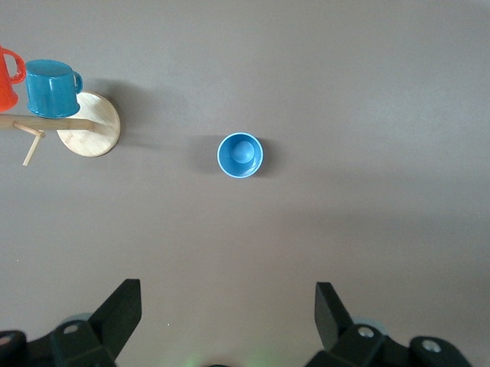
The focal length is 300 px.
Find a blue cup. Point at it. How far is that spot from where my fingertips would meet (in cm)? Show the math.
Where the fingertips would meet: pixel (228, 298), depth ~ 16.4 cm
Blue cup: pixel (53, 84), depth ~ 44.7 cm
Ahead = object depth - fingertip depth = 44.7 - 16.4 = 28.3 cm
Right of the fingertips ~ -28.4 cm
Down from the fingertips ~ -21.8 cm
Total distance = sqrt(ahead**2 + right**2 + down**2) = sqrt(28.3**2 + (-28.4)**2 + (-21.8)**2) = 45.6 cm
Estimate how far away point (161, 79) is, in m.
0.590
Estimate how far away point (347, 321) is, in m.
0.116
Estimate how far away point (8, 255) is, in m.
0.672
